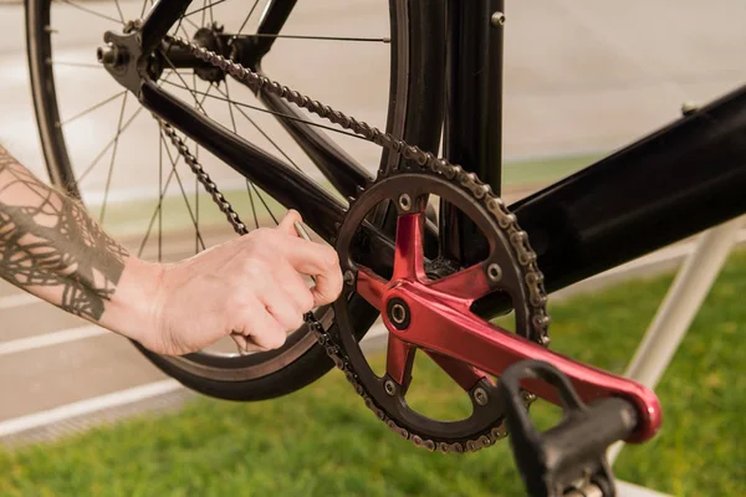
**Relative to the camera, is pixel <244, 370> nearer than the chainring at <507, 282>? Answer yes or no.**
no

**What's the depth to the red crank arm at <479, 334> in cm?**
82.2 cm

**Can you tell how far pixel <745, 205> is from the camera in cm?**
80.2 cm

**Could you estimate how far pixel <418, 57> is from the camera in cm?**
88.3 cm

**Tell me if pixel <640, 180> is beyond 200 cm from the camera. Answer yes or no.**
no

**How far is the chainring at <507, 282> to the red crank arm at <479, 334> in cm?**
3.9 cm

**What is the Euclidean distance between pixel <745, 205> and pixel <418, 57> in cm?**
24.2 cm

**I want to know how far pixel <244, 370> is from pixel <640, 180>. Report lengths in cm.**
40.6 cm

